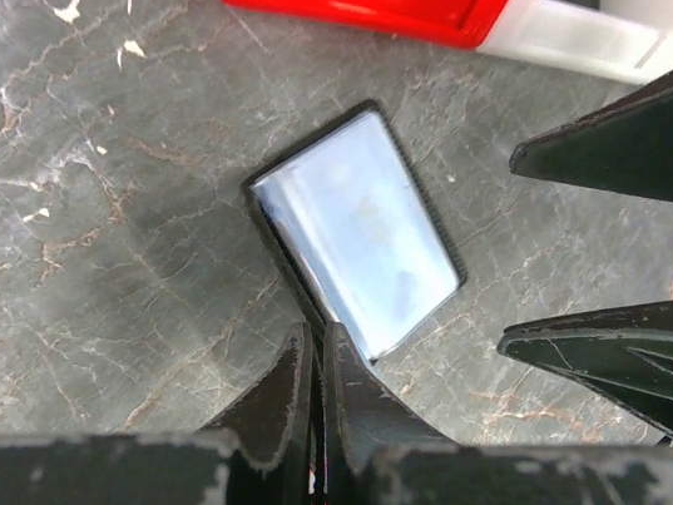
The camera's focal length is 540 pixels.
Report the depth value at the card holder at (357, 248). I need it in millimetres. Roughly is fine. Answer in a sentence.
Measured from the camera, the card holder at (357, 248) is 243 millimetres away.
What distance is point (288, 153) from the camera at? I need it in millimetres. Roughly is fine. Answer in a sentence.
The distance between the camera and point (288, 153) comes out to 234 millimetres.
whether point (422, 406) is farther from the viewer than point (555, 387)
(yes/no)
no
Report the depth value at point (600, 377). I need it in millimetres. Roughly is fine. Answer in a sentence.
The camera is separated from point (600, 377) by 171 millimetres.
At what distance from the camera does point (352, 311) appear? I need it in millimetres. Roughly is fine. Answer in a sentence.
Along the camera's viewing axis, point (352, 311) is 242 millimetres out.
